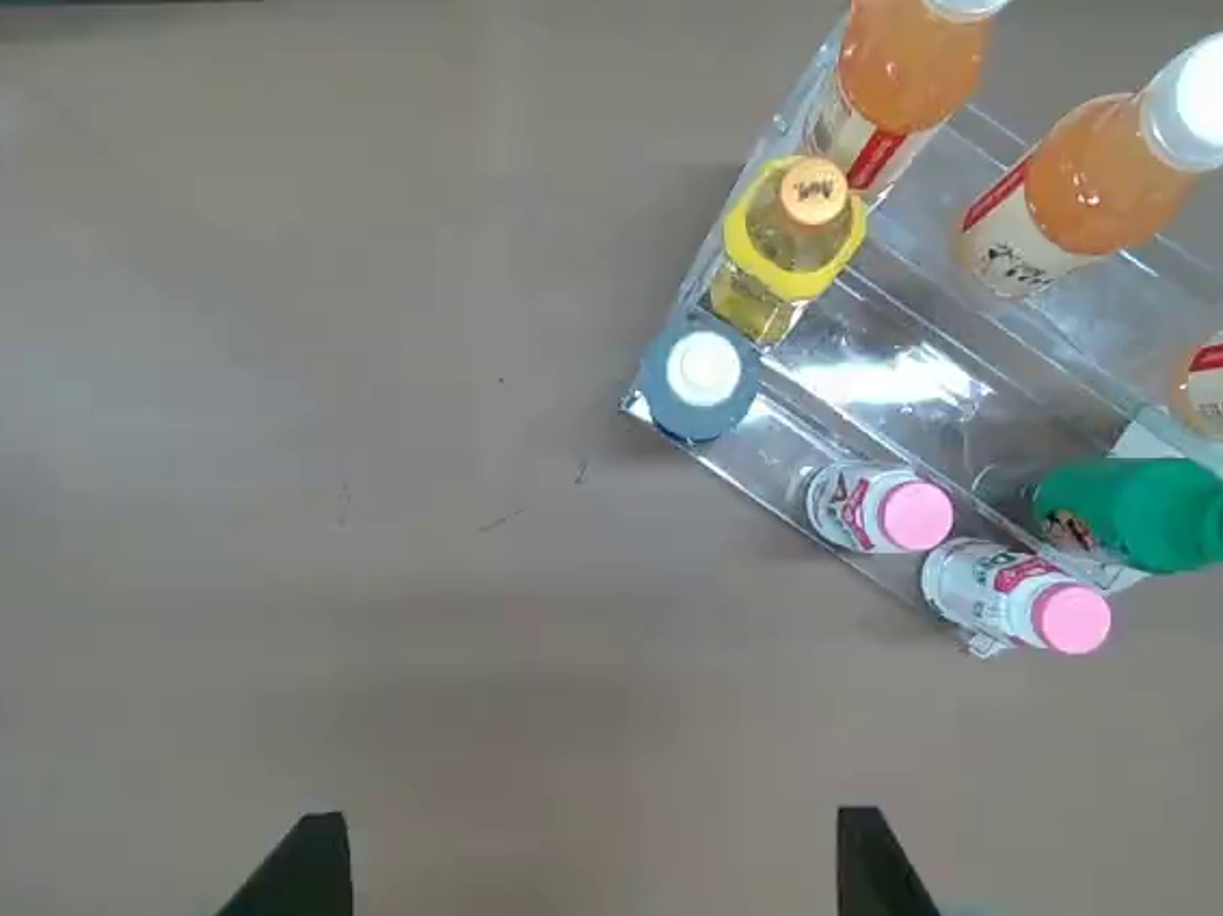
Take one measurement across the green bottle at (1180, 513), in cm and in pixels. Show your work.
Actual size ~ 6.0 cm
Endpoints: (1179, 572), (1182, 460)
Apparent size = sqrt((1182 - 1179)**2 + (572 - 460)**2) = 112 px
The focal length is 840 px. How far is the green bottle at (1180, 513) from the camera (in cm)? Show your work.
Distance from the camera = focal length * actual size / apparent size = 840 * 6.0 / 112 = 45.0 cm
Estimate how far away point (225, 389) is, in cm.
67.7
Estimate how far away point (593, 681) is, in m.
0.684
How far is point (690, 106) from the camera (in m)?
0.652
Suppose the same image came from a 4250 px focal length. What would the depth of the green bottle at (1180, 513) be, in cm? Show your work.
Distance from the camera = focal length * actual size / apparent size = 4250 * 6.0 / 112 = 227.7 cm
